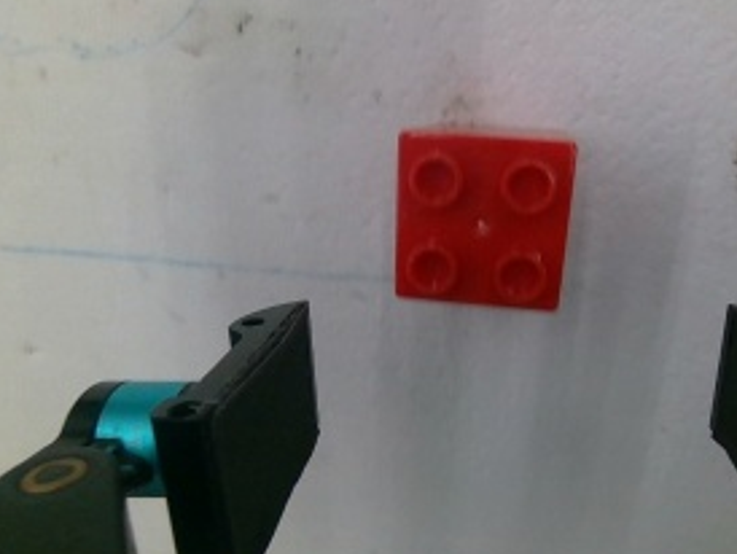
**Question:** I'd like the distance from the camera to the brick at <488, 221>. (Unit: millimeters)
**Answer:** 108

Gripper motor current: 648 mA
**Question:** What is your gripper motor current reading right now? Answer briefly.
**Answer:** 648 mA

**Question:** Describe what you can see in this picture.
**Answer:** A red toy brick with four round studs sits on a white, slightly marked surface, with the dark fingers of my gripper at the lower left and right edge.

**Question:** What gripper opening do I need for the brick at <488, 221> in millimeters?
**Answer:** 32

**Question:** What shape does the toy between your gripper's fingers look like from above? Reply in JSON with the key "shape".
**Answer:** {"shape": "square"}

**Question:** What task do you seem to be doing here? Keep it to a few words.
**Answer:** Reaching to grasp an object

